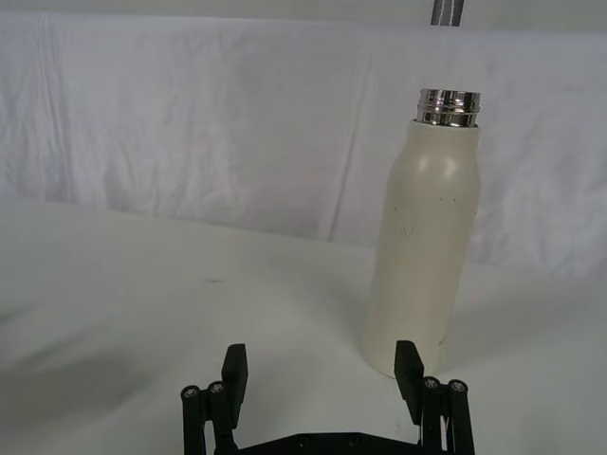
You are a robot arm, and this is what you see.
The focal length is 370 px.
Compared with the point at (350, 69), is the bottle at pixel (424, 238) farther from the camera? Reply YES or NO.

NO

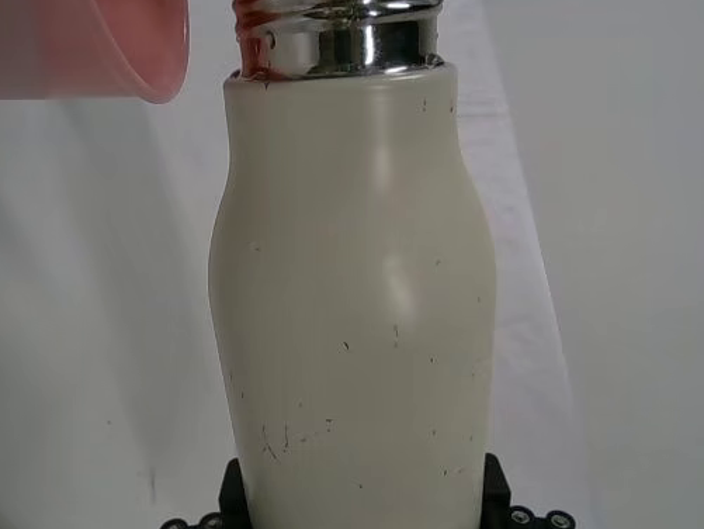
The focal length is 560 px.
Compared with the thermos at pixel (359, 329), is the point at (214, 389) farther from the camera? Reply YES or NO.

YES

